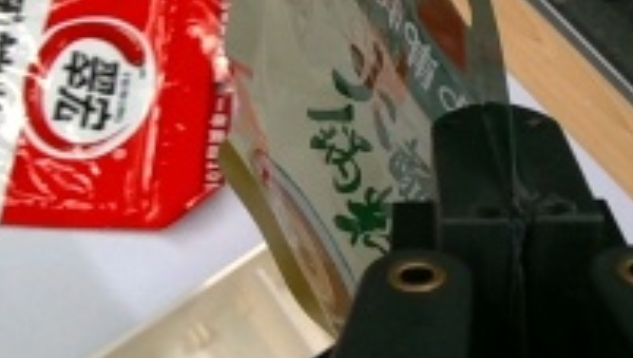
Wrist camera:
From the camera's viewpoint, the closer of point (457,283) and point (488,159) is point (457,283).
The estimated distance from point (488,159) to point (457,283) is 0.026 metres.
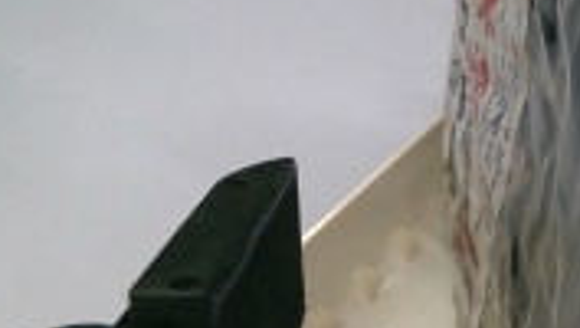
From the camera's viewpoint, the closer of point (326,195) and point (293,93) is point (326,195).
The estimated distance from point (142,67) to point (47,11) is 0.105 metres.
